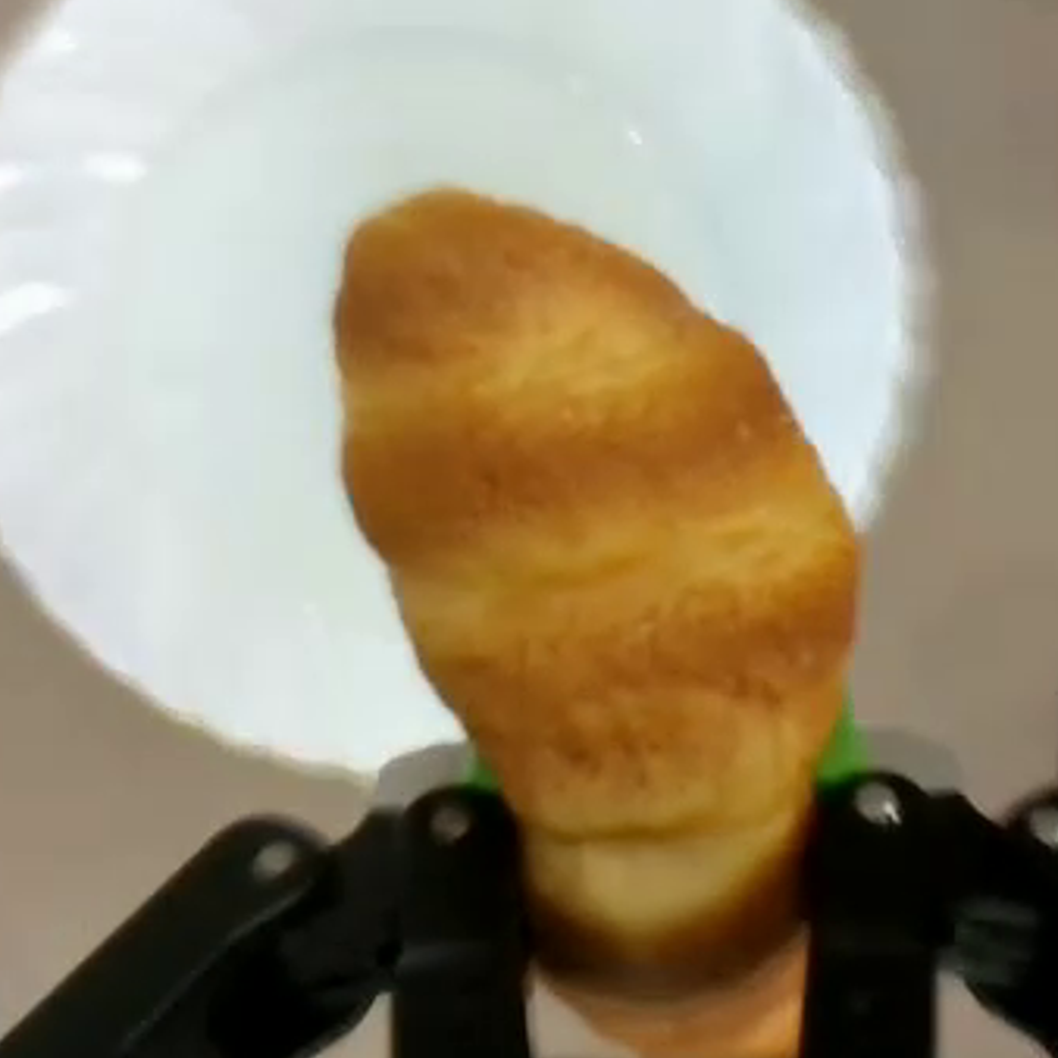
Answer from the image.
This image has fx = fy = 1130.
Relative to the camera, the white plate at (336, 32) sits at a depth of 21.9 centimetres.
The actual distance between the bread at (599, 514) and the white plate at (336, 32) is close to 15.6 centimetres.
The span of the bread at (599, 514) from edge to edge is 4.3 centimetres.
